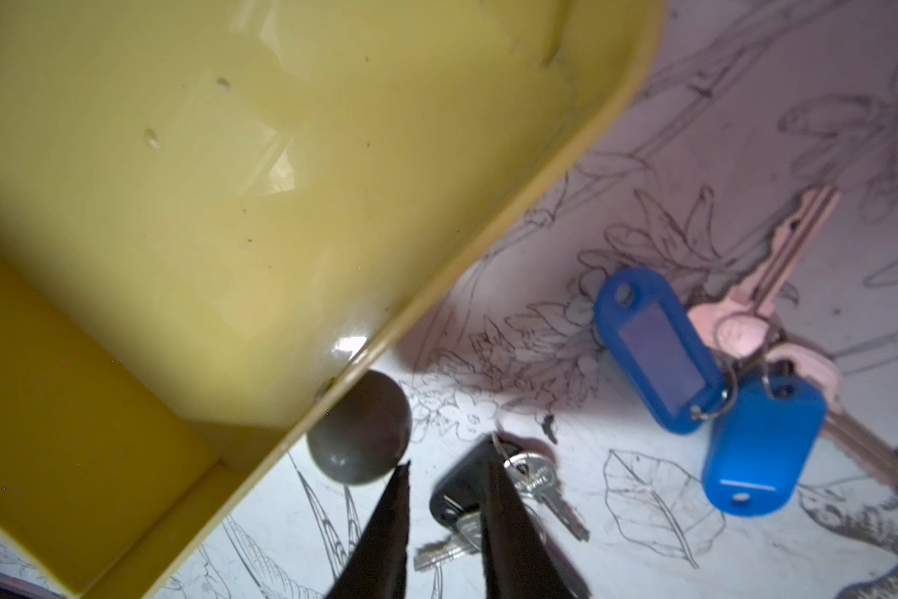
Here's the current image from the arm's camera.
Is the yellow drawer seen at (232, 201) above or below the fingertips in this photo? In the photo, the yellow drawer seen at (232, 201) is above the fingertips.
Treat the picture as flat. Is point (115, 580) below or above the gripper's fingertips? In the picture, point (115, 580) is below the gripper's fingertips.
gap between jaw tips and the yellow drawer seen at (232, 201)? My estimate: 107 millimetres.
